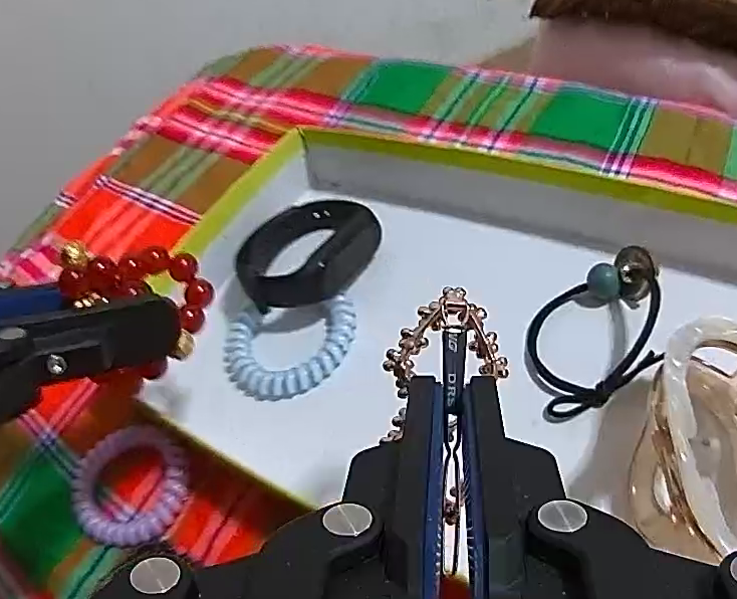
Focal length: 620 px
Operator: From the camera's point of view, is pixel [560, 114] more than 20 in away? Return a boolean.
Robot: False
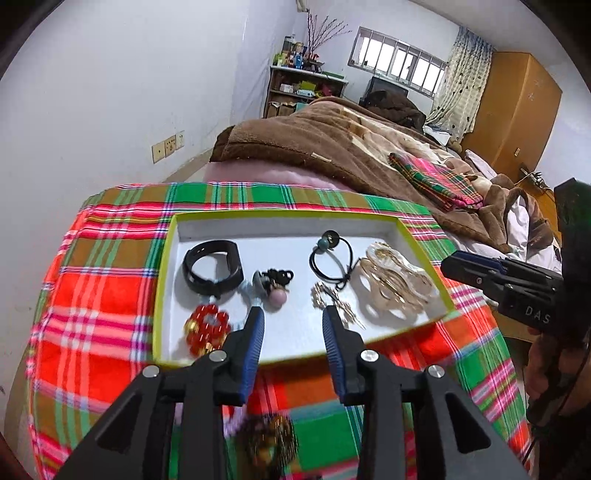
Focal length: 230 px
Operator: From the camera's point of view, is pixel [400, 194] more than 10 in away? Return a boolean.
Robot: True
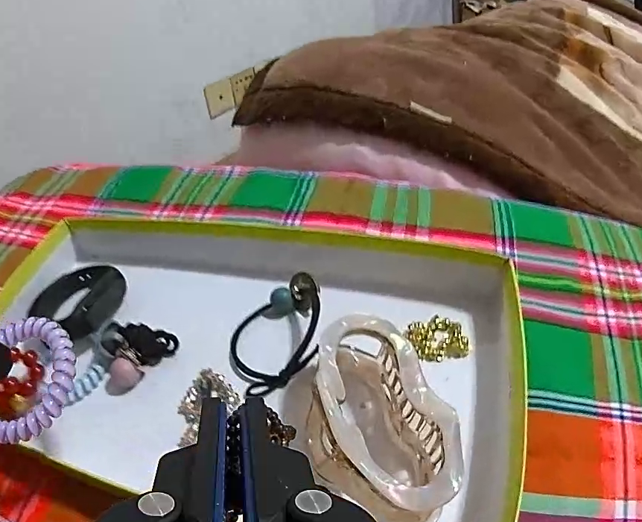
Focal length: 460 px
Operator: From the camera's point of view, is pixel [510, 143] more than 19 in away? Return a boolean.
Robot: False
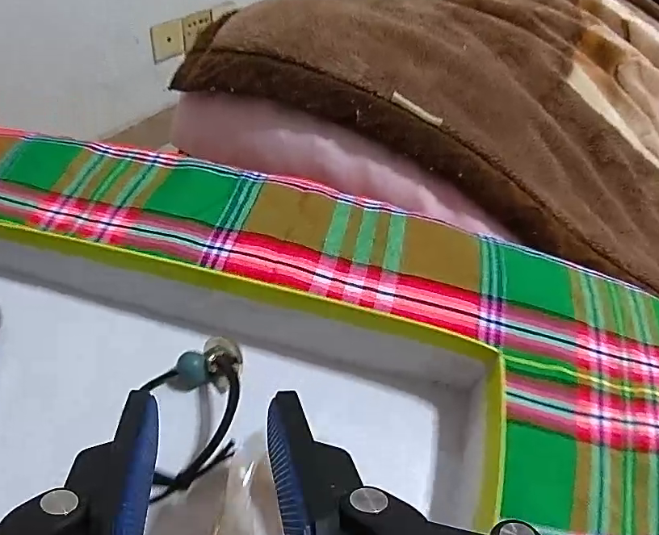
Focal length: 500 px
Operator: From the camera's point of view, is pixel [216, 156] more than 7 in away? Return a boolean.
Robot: True
